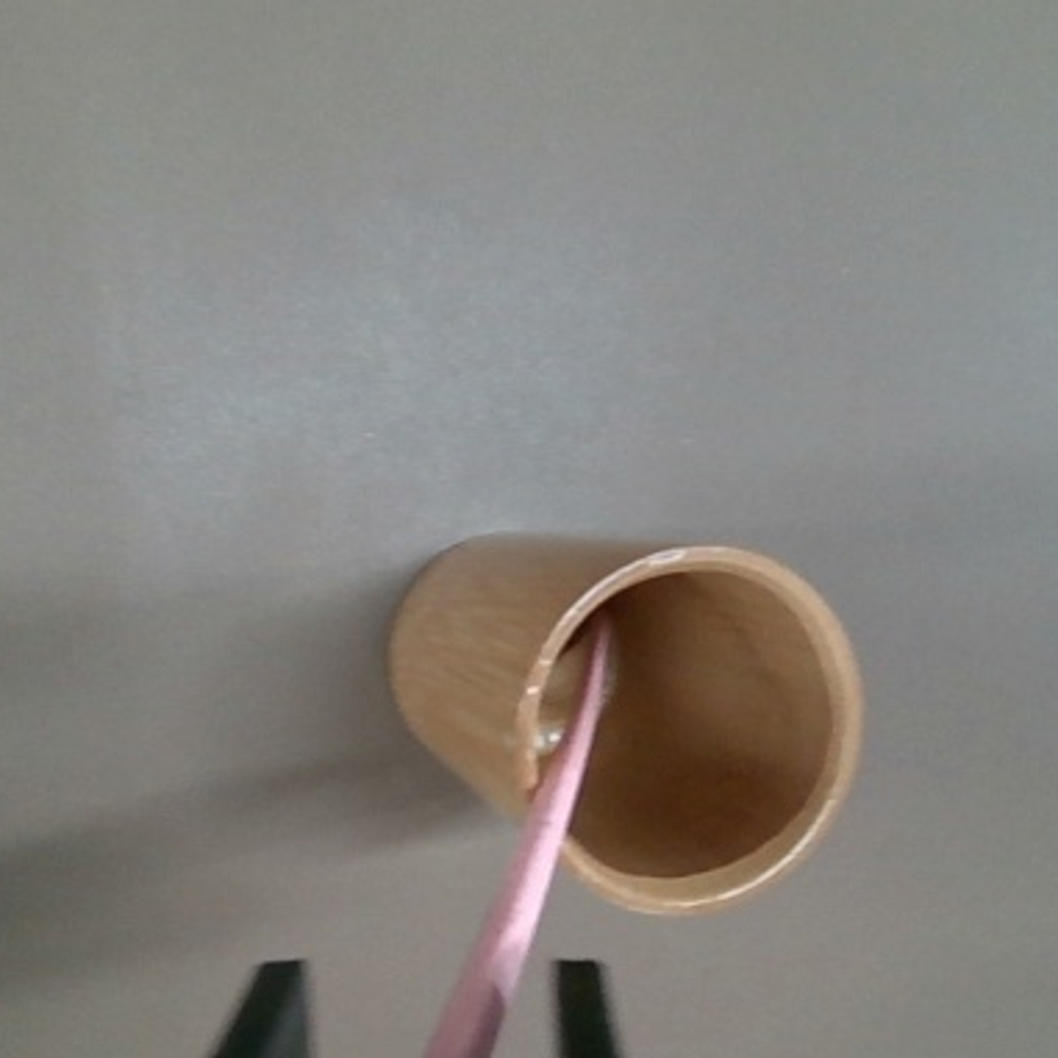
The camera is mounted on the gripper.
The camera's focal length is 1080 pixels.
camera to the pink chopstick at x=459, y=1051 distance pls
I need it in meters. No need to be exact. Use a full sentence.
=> The range from the camera to the pink chopstick at x=459, y=1051 is 0.16 meters.
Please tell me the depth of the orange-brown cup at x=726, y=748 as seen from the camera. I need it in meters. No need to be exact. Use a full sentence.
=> The orange-brown cup at x=726, y=748 lies at roughly 0.28 meters from the camera.
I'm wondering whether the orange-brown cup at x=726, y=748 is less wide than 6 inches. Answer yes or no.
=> yes
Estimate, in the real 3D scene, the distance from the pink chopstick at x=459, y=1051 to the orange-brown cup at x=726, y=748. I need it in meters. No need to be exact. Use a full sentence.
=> The vector from the pink chopstick at x=459, y=1051 to the orange-brown cup at x=726, y=748 has a length of 0.14 meters.
